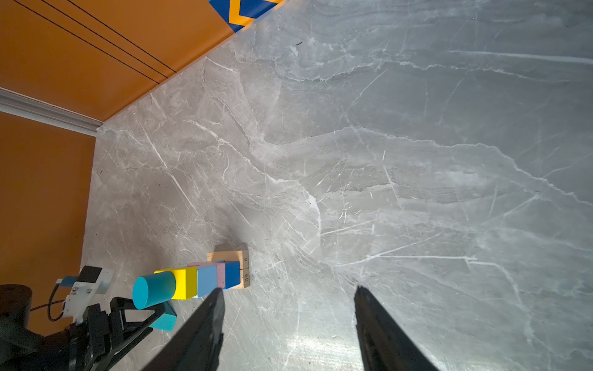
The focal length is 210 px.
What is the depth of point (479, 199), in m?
0.20
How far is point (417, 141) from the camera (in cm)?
23.7
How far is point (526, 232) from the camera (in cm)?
18.5
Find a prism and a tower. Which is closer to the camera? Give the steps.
Prism: pixel (166, 317), depth ≈ 37.3 cm
Tower: pixel (209, 275), depth ≈ 25.8 cm
Depths: 25.8 < 37.3
Answer: tower
